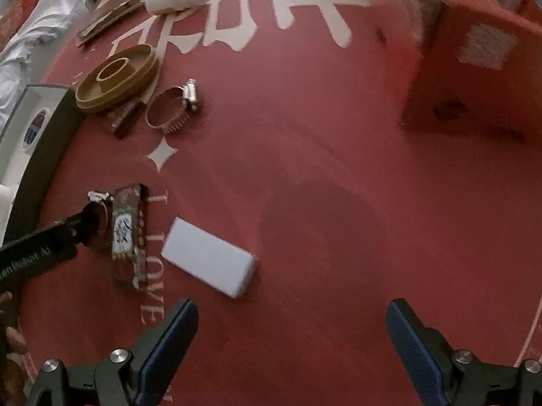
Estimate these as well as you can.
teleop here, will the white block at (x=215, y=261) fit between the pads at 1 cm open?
No

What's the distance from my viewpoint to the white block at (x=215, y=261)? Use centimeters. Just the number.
13.1

